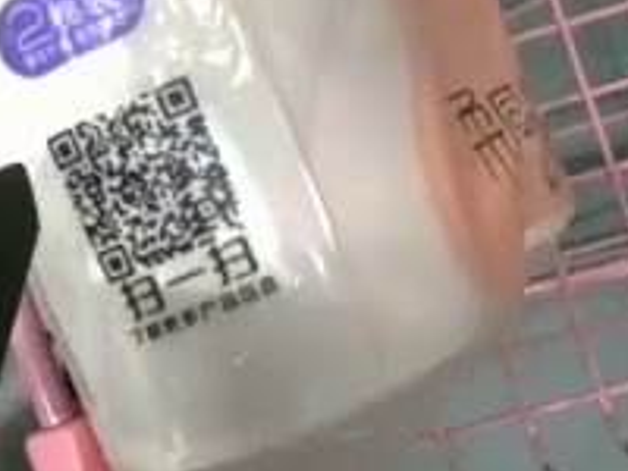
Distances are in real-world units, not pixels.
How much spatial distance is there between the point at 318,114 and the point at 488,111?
0.04 meters

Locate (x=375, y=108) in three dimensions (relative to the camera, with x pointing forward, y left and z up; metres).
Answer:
(0.183, -0.011, 0.022)

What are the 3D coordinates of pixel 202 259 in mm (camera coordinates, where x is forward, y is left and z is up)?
(180, 19, -4)

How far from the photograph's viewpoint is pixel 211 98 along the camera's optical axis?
6.95 inches

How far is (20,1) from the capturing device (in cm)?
17.9

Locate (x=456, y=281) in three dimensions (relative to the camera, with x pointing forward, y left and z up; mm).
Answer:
(186, -26, -9)

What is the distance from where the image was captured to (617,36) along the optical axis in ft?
2.89

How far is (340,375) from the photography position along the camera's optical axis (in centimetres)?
18.2

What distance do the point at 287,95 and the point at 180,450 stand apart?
66 millimetres

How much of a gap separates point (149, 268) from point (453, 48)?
0.240 feet

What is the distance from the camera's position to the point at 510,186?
0.21 m

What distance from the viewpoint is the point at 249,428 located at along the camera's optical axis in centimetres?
18.4

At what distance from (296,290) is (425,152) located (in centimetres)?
3.4

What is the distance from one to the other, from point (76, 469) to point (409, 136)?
0.10 m

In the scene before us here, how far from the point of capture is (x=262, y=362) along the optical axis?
18.2 centimetres

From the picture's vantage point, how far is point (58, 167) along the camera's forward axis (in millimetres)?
183

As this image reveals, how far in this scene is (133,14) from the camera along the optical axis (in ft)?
0.58
